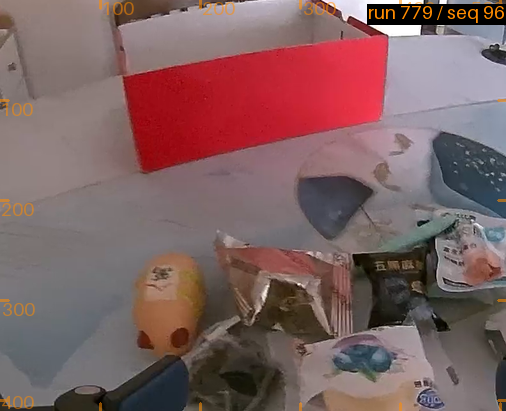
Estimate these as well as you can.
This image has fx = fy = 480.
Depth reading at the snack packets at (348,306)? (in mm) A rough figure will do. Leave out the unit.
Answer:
311
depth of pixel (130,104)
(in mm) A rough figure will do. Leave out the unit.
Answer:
439
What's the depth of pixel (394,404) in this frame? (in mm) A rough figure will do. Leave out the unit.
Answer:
221
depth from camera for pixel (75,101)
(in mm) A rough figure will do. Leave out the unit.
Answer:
672
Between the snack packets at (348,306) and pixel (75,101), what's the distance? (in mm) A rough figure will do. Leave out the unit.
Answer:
540
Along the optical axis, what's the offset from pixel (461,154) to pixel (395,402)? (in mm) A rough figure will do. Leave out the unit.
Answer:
-256
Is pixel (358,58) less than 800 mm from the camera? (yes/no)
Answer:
yes
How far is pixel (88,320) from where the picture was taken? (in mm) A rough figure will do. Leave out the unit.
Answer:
338
